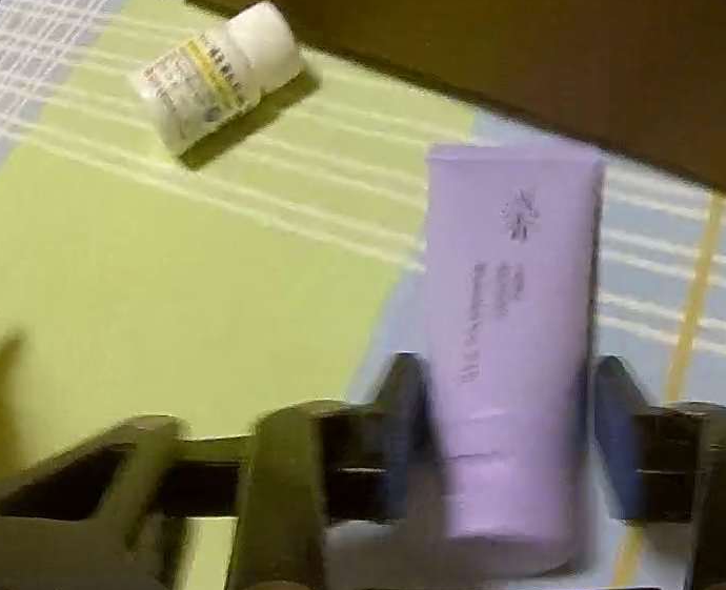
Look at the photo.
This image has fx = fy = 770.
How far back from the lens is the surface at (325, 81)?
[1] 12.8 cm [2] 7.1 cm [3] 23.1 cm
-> 3
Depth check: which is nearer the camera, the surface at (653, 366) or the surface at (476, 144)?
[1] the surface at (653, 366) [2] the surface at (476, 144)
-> 1
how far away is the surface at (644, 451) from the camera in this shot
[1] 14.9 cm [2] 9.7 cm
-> 2
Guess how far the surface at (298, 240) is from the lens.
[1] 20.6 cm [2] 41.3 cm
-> 1
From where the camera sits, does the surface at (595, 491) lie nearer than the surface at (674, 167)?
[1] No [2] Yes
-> 2
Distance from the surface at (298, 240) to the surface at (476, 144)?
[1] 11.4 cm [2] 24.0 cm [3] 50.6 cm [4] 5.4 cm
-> 4
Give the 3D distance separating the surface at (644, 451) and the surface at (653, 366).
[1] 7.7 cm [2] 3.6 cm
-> 1
